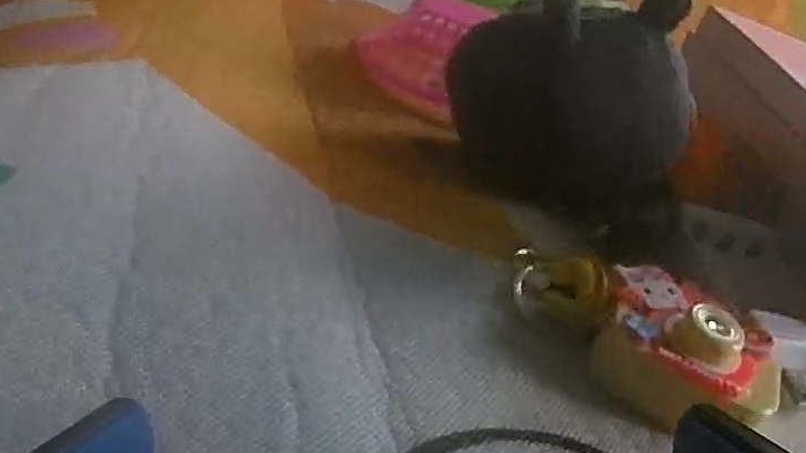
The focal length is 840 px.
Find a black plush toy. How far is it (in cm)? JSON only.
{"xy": [571, 103], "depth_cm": 26.3}
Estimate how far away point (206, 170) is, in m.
0.231
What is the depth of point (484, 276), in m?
0.247
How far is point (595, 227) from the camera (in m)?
0.287
